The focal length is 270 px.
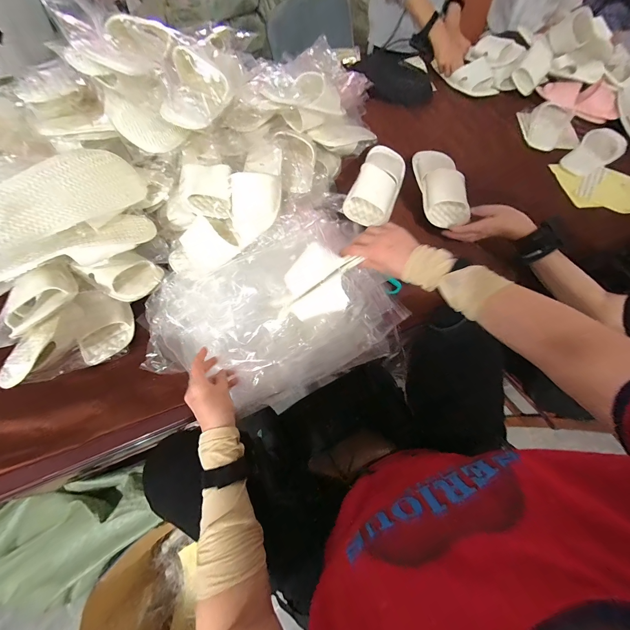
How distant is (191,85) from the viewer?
1.842 ft

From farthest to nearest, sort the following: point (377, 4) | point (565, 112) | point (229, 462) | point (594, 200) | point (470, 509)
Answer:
1. point (377, 4)
2. point (565, 112)
3. point (594, 200)
4. point (229, 462)
5. point (470, 509)

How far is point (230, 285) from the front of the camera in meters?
0.531

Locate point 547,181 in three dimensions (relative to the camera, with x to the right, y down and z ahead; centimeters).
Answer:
(66.1, -37.8, 77.0)

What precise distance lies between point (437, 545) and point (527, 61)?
1.397 metres

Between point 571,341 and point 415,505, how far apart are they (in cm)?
26.2

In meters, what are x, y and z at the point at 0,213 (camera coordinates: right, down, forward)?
(-0.482, -0.156, 0.416)

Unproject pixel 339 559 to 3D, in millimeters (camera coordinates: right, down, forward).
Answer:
(23, 236, 262)

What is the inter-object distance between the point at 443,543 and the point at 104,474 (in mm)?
777

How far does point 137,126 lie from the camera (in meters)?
0.485

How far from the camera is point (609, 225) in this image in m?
0.751

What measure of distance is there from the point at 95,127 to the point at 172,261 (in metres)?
0.284

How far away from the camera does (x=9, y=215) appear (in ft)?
1.390

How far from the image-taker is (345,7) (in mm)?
1390

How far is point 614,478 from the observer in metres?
0.195

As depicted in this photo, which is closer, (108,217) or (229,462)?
(229,462)

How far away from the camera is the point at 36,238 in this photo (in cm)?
44.8

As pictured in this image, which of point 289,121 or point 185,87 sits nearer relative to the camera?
point 185,87

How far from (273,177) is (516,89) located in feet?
3.148

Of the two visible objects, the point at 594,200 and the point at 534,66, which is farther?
the point at 534,66

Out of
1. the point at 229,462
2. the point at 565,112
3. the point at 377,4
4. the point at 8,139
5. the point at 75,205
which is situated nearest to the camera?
the point at 229,462

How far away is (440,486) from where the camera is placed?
0.278 metres

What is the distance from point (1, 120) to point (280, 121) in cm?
54.7
